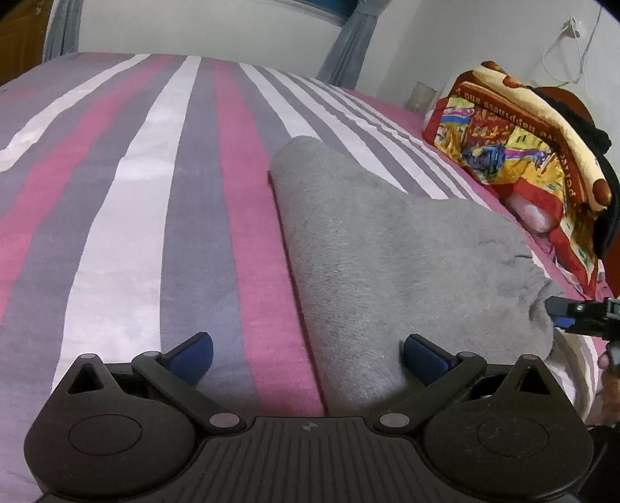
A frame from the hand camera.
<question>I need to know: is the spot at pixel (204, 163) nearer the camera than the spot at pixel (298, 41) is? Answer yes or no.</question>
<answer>yes</answer>
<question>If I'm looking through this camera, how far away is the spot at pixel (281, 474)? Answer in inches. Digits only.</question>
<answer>1.7</answer>
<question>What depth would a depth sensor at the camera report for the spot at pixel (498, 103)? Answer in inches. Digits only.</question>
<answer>25.1</answer>
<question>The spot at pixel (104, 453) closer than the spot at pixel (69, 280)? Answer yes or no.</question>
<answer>yes</answer>
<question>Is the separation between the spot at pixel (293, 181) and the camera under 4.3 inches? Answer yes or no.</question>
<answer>no</answer>
